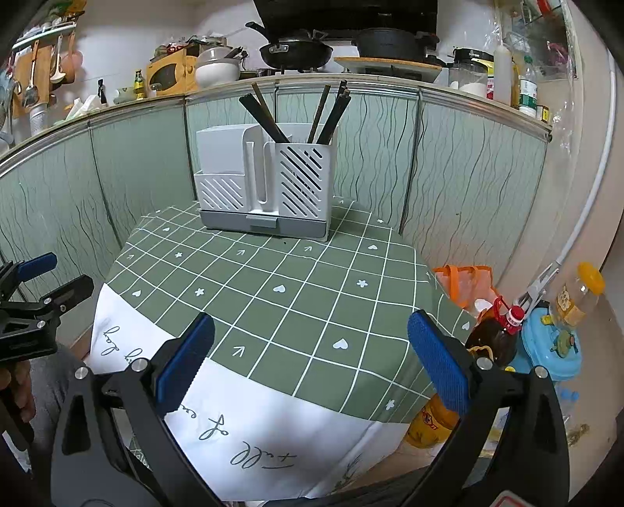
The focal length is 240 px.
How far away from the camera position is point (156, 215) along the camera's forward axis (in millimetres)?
478

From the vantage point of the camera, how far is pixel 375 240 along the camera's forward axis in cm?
41.3

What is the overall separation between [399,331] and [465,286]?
501mm

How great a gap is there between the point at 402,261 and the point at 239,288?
9.71 inches

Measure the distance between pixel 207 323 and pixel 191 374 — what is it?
0.027 metres

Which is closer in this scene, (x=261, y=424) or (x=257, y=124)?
(x=261, y=424)

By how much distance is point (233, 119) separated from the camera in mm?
756

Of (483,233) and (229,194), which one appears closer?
(229,194)

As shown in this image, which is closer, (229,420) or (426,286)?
(229,420)

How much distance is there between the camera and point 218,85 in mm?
695

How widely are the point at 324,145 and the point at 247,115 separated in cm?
58.4

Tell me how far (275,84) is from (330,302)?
708 millimetres

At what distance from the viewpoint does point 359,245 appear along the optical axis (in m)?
0.397

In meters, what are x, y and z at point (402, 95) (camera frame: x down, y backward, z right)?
(-0.425, -0.530, 0.257)

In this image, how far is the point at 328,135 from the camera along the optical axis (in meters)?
0.296

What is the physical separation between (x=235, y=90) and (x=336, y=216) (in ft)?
2.053

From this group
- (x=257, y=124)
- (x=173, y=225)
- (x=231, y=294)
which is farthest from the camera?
(x=173, y=225)

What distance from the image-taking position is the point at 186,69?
84.9 cm

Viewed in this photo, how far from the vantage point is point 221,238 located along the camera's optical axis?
0.403 meters

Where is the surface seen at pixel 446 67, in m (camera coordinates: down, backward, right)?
(-0.694, -0.601, 0.522)

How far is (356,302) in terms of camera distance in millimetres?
289

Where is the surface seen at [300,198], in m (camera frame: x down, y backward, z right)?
(-0.078, -0.363, -0.014)

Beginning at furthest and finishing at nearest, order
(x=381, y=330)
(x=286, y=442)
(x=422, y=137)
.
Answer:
(x=422, y=137) → (x=381, y=330) → (x=286, y=442)
